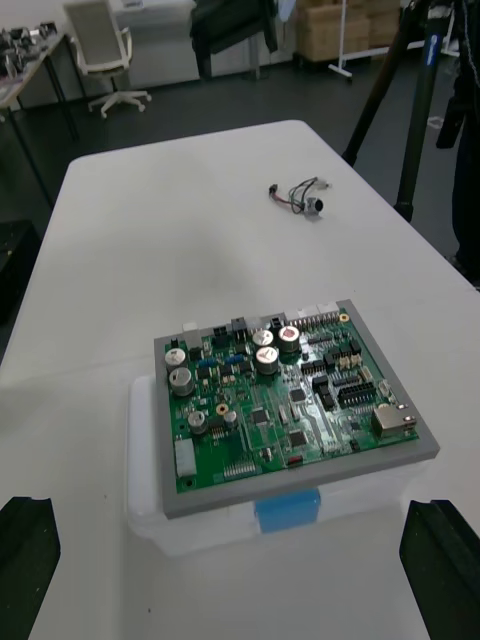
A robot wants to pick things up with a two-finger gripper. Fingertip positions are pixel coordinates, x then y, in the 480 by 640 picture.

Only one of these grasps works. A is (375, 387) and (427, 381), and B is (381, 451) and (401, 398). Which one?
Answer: B

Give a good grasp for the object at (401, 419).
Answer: [[379, 400], [407, 448]]

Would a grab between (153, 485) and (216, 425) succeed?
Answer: No

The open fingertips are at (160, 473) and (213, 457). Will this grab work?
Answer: Yes

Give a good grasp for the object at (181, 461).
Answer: [[162, 465], [211, 455]]

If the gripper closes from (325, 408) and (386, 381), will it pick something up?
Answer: Yes

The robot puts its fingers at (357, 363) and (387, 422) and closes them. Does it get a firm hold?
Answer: No

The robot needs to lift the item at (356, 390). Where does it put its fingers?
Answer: [[348, 380], [363, 408]]

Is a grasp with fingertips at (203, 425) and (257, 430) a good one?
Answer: No

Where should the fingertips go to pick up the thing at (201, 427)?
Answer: [[207, 407], [217, 441]]

